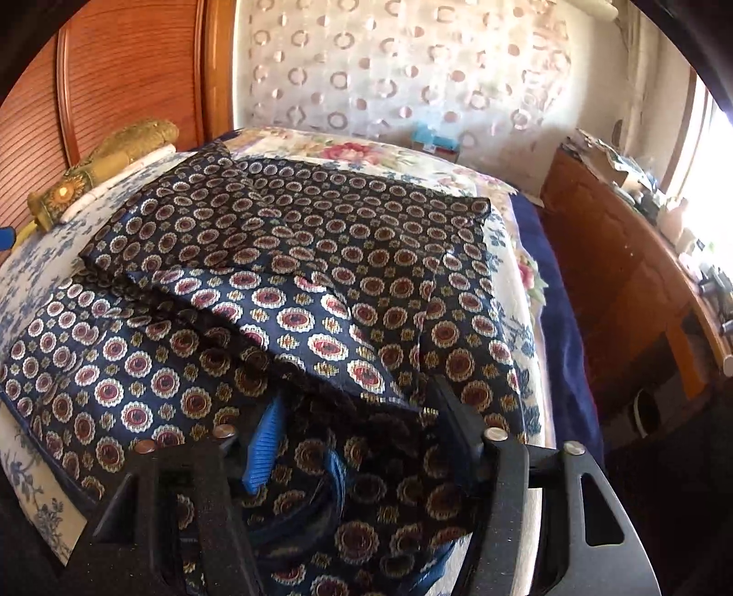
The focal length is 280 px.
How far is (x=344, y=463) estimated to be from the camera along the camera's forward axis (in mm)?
94

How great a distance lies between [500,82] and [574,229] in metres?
1.05

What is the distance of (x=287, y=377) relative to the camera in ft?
0.33

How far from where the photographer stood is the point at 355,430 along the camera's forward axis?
0.331 ft

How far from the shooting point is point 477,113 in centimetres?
145.5

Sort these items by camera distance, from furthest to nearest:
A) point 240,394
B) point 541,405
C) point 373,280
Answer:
point 373,280 → point 541,405 → point 240,394

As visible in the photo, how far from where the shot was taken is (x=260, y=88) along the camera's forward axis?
63.68 inches

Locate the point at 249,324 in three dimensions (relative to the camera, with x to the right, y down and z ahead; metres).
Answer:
(-0.044, 0.009, 0.108)

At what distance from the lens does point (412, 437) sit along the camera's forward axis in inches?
3.65

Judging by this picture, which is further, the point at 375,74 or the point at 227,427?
the point at 375,74

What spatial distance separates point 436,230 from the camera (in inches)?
8.45

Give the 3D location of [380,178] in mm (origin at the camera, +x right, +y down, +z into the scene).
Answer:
(20, -123, 258)

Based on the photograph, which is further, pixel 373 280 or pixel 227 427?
pixel 373 280

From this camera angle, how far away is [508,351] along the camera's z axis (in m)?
0.12

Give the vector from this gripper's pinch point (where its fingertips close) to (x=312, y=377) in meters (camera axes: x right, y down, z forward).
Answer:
(-0.018, -0.010, -0.032)

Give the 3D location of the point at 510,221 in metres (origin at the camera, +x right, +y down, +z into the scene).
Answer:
(0.537, -0.290, 0.874)

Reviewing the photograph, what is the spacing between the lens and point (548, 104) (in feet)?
3.93

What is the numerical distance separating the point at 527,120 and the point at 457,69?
0.57 metres

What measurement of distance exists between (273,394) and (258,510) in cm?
4.6

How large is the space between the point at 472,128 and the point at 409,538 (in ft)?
6.82

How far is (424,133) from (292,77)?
41.57 inches

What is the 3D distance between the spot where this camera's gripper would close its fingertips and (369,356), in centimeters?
2.2

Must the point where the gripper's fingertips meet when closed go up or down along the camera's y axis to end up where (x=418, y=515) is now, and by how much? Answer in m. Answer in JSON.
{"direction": "down", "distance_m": 0.039}

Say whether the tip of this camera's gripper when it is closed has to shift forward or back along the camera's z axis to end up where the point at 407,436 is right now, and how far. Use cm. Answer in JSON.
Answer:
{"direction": "back", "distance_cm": 3.6}

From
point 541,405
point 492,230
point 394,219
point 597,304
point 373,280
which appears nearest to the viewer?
point 541,405

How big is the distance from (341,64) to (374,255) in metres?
2.01

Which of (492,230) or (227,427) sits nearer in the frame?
(227,427)
